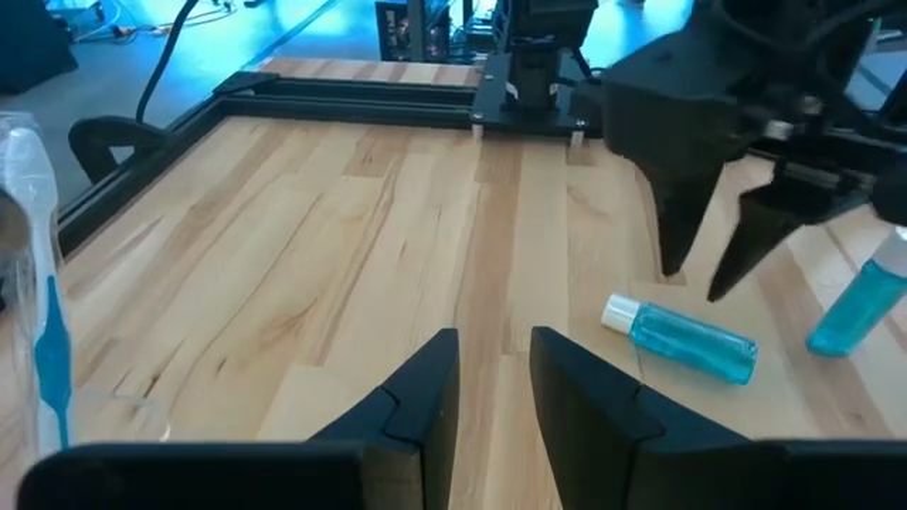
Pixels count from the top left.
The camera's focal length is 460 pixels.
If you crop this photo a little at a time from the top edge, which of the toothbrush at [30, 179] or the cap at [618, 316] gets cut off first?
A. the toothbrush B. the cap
A
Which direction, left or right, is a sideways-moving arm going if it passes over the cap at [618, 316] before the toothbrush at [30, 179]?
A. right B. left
B
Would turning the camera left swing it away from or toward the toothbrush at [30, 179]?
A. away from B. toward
B
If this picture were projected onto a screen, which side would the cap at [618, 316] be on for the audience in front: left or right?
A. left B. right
B
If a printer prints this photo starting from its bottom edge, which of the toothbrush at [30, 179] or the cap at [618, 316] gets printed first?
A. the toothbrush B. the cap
B
